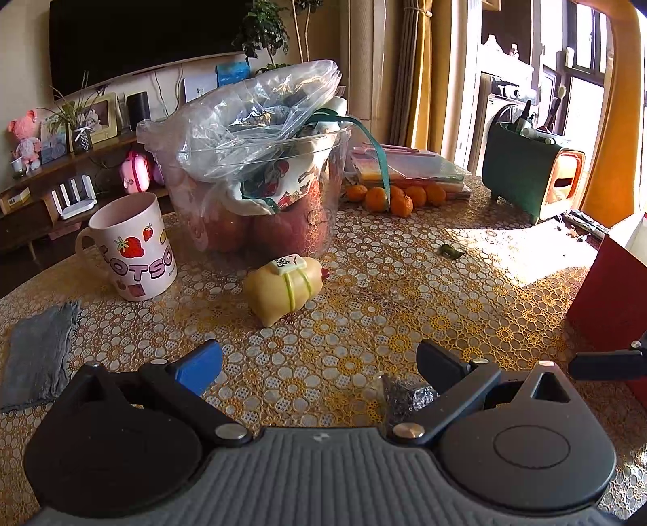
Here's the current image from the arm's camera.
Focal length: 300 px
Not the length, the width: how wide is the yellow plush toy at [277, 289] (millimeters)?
roughly 47 mm
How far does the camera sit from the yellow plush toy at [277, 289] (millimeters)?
Around 244 mm.
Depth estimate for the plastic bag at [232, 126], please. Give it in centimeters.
Estimated at 25.5 cm.
